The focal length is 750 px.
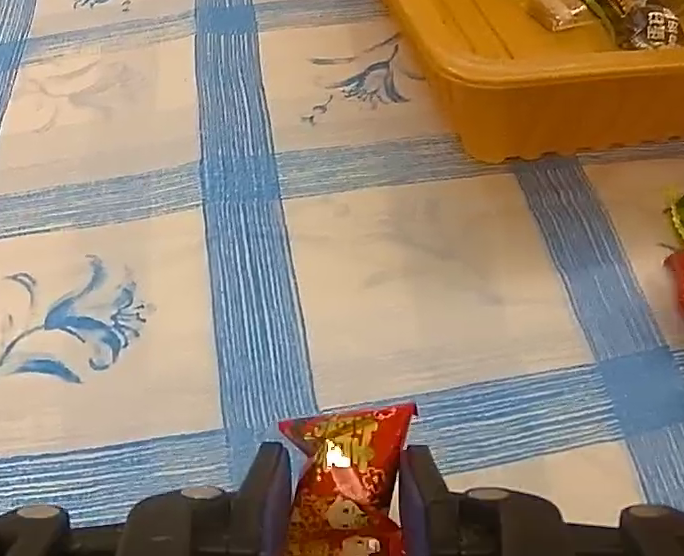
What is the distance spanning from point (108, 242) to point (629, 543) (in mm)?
218

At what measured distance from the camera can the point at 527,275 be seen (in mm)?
254

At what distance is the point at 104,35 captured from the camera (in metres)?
0.339

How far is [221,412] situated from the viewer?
0.222m

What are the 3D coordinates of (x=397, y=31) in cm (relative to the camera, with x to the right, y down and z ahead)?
(2.6, -11.6, 33.9)

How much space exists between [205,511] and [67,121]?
24.8 cm

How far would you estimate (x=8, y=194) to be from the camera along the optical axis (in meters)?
0.275

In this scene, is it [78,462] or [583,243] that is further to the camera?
[583,243]

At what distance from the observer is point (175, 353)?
234mm

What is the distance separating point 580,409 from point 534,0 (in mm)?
212

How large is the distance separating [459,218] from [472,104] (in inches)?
1.69

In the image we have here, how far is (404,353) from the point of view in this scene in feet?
0.771

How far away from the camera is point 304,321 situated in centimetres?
24.2

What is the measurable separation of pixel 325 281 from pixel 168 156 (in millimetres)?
87

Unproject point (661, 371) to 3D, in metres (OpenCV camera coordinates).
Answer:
(0.106, 0.031, 0.230)

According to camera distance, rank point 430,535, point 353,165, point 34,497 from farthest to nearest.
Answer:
point 353,165, point 34,497, point 430,535

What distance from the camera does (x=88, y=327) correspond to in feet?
0.786

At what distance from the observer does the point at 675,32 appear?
0.317m

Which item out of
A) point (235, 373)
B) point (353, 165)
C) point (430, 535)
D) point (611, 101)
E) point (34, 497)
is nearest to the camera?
point (430, 535)

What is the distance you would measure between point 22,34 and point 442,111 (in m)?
0.217

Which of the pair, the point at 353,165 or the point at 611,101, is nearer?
the point at 611,101

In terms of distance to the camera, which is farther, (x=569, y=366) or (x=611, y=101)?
(x=611, y=101)

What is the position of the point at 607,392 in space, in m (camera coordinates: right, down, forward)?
(0.085, 0.037, 0.226)
